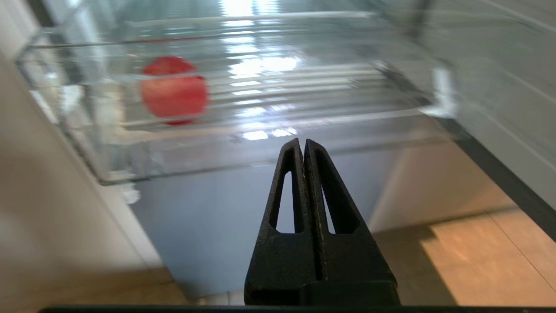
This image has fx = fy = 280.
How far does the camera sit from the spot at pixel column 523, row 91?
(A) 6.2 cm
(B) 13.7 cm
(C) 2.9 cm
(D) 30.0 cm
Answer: D
